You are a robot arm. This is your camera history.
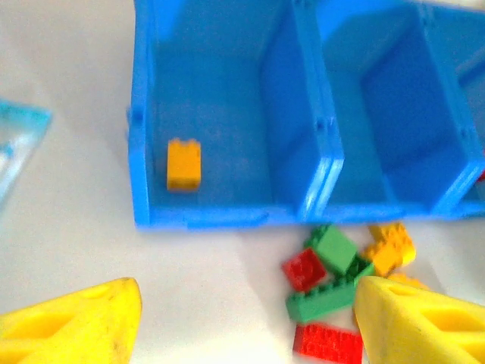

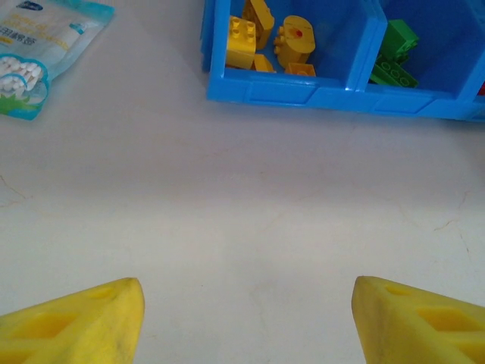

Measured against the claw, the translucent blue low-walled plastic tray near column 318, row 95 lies right.
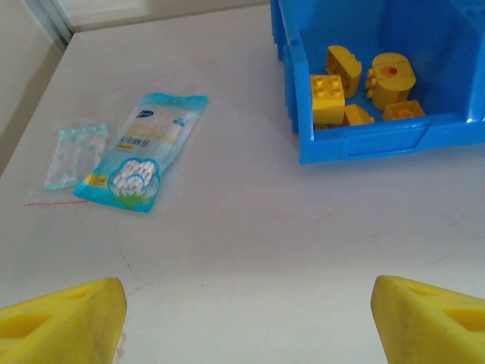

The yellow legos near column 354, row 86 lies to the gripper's right.
